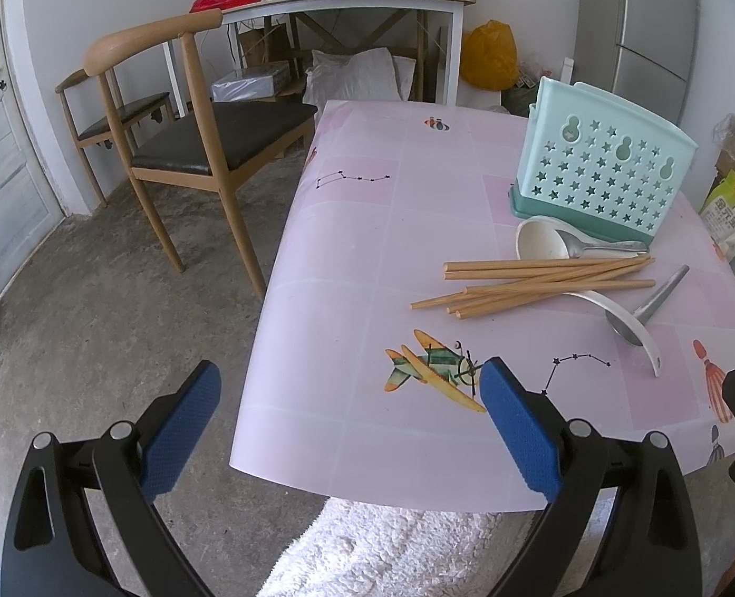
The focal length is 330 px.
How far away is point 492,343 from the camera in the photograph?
7.95 inches

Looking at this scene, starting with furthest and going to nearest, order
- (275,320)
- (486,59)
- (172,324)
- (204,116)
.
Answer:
(486,59) → (172,324) → (204,116) → (275,320)

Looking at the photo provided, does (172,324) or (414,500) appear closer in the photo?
(414,500)

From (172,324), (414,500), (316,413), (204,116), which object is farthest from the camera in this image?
(172,324)

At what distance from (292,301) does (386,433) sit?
11.3 cm

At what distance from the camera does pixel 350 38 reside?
1465 mm

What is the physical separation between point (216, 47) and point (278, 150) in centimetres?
152.4

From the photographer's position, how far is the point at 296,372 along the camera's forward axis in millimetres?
190

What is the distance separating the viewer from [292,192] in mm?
1156

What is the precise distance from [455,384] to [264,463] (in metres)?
0.118

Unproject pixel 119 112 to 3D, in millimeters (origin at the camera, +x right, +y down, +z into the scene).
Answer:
(-1121, -825, 960)

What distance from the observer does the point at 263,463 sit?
0.154 meters

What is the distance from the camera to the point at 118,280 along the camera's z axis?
0.861 m

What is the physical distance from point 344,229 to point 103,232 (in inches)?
53.71

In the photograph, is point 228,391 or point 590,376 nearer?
point 590,376

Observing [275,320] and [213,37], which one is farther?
[213,37]

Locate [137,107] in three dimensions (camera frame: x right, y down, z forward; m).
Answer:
(-0.983, -0.804, 0.945)

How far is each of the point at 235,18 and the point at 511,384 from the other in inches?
48.71

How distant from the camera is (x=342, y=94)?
1273mm

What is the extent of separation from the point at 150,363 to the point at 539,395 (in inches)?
34.28

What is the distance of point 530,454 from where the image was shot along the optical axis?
0.072 meters

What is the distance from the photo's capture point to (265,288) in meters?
0.759

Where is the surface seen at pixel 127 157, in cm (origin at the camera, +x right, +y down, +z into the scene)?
(-56.0, -31.9, 55.0)
